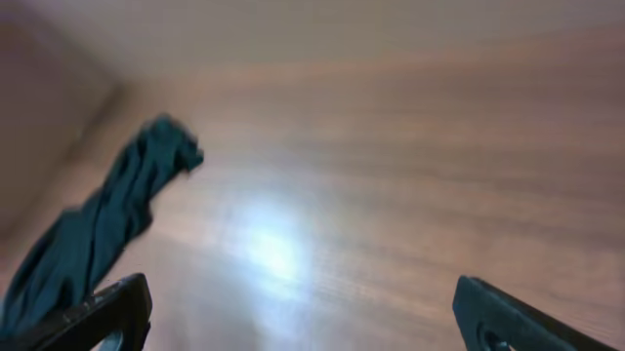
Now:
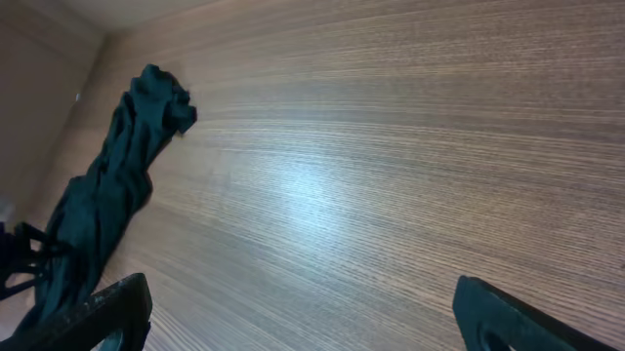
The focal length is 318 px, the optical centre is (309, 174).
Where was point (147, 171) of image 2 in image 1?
[150, 202]
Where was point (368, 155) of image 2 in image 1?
[355, 194]
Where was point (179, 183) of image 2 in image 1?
[182, 214]
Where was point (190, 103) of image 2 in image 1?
[199, 147]
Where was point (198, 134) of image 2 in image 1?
[205, 172]
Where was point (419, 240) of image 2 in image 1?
[394, 257]
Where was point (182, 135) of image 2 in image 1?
[188, 172]
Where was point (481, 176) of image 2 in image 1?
[440, 211]
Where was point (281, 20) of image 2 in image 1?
[287, 89]
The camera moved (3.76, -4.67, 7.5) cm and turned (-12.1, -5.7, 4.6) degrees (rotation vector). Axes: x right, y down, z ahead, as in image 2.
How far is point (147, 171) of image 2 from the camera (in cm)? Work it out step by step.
In image 1: (150, 202)
Lens distortion: small
Without the rotation = (150, 202) rotated by (12.1, 5.7, -4.6) degrees = (188, 146)
Parallax in x = 188 − 147 = 41 px
Pixels from centre = 188 − 309 = -121 px
Depth = (focal length × move right − pixels from centre × move ahead) / parallax = (318 × 3.76 − (-121) × 7.5) / 41 = (1195.68 − (-907.5)) / 41 = 2103.18 / 41 = 51.3 cm
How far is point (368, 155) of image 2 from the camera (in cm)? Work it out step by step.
In image 1: (355, 194)
Lens distortion: small
Without the rotation = (355, 194) rotated by (12.1, 5.7, -4.6) degrees = (387, 121)
Parallax in y = 121 − 155 = -34 px
Pixels from centre = 121 − 174 = -53 px
Depth = (focal length × move down − pixels from centre × move ahead) / parallax = (318 × (-4.67) − (-53) × 7.5) / (-34) = (-1485.06 − (-397.5)) / (-34) = -1087.56 / (-34) = 32.0 cm
